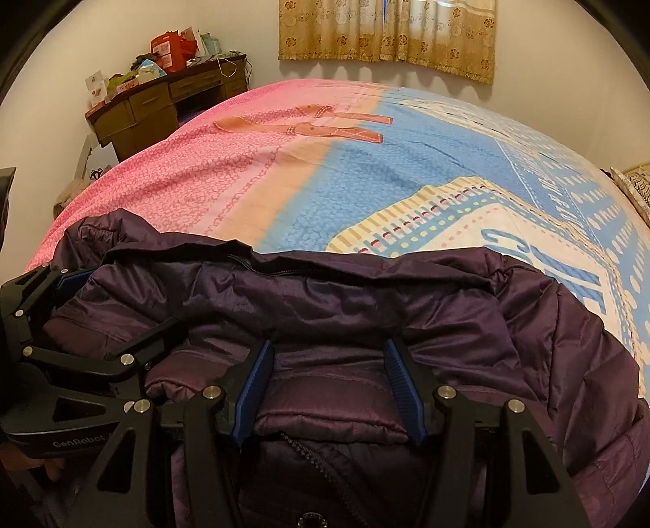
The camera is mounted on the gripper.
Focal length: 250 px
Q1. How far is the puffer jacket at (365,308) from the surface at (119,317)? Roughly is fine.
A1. roughly 13 cm

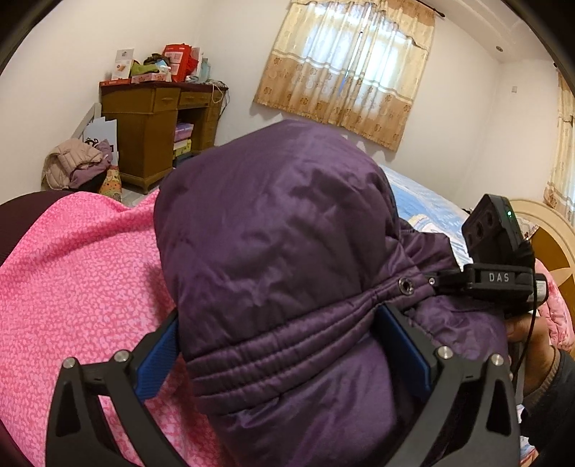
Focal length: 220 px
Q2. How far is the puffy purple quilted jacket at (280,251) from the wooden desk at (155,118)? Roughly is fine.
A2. roughly 139 cm

